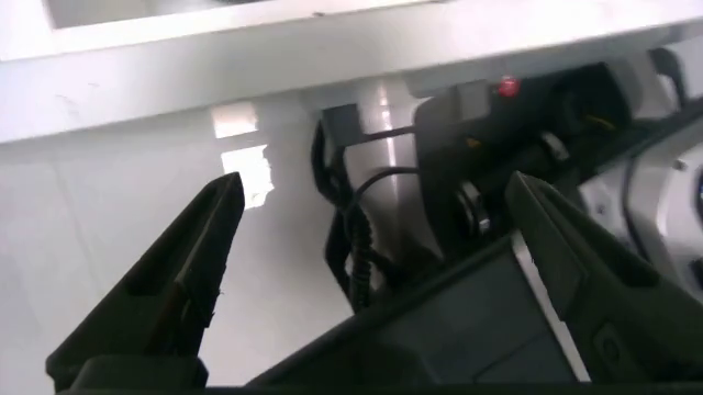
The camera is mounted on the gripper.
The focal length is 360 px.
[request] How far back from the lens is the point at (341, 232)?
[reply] Around 46.3 centimeters.
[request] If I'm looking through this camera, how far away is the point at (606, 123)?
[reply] Looks like 50.5 centimeters.
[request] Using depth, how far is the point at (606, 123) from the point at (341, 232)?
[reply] It comes to 41.1 centimeters.
